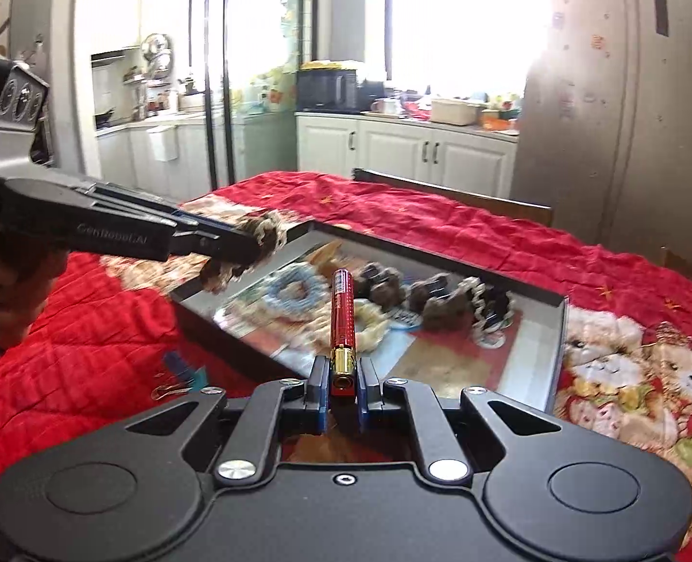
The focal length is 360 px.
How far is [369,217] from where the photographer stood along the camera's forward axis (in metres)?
0.570

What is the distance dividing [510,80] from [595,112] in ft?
3.082

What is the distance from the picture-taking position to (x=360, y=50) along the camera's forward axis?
204.9cm

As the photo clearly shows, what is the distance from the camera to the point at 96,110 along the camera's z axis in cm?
293.4

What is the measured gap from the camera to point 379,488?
5.3cm

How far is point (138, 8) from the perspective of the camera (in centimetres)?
257.9

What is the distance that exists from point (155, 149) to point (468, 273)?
3.101 meters

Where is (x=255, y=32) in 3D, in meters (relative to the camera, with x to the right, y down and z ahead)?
(-0.566, -1.551, 1.813)

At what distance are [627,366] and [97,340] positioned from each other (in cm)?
53.3

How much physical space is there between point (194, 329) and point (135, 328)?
8.3 cm

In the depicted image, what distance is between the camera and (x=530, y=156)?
46.80 inches

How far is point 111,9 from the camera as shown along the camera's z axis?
7.673 feet

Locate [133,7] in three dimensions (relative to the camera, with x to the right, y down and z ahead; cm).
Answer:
(-230.0, -295.5, 251.9)

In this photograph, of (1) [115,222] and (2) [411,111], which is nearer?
(1) [115,222]

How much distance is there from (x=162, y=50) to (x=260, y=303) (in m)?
4.106

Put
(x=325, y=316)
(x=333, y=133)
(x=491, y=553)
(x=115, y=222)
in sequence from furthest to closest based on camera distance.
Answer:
1. (x=333, y=133)
2. (x=325, y=316)
3. (x=115, y=222)
4. (x=491, y=553)

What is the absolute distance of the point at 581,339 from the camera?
309mm

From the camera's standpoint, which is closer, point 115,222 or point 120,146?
point 115,222

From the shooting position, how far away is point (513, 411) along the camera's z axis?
7.6 centimetres

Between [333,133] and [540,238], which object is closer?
[540,238]

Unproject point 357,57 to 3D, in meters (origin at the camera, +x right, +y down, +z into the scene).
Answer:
(0.080, -1.492, 2.084)

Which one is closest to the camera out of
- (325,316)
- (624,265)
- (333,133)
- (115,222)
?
(115,222)

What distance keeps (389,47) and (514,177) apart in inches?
57.15
